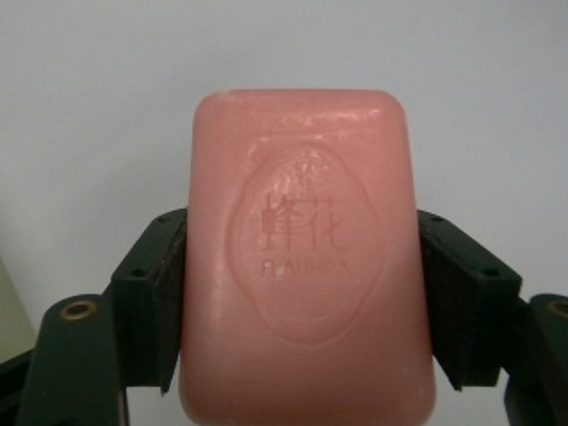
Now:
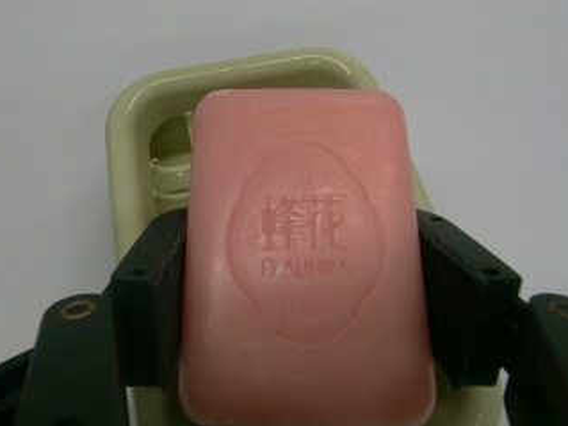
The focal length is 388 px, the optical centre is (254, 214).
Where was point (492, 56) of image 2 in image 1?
[79, 97]
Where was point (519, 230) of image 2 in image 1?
[94, 231]
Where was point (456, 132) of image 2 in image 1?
[49, 169]
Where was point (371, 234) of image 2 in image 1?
moved
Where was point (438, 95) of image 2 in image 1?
[35, 143]
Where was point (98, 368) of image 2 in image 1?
on the gripper
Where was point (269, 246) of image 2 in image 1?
moved
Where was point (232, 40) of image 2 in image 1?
out of view
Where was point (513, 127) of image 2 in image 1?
[94, 150]
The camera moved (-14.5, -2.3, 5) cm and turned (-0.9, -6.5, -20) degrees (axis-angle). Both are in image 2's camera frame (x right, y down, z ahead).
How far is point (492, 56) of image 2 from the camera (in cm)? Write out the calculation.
Match in image 1: (79, 97)
Lens distortion: small
Without the rotation = (79, 97) rotated by (0.9, 6.5, 20) degrees = (177, 51)
Shift in x = 177 − 492 = -315 px
Pixels from centre = 177 − 254 = -77 px
Depth = (focal length × move right − pixels from centre × move ahead) / shift = (388 × (-14.5) − (-77) × 5) / (-315) = (-5626 − (-385)) / (-315) = -5241 / (-315) = 16.6 cm
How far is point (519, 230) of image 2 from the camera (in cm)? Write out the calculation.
Match in image 1: (94, 231)
Lens distortion: small
Without the rotation = (94, 231) rotated by (0.9, 6.5, 20) degrees = (147, 178)
Shift in x = 147 − 519 = -372 px
Pixels from centre = 147 − 254 = -107 px
Depth = (focal length × move right − pixels from centre × move ahead) / shift = (388 × (-14.5) − (-107) × 5) / (-372) = (-5626 − (-535)) / (-372) = -5091 / (-372) = 13.7 cm
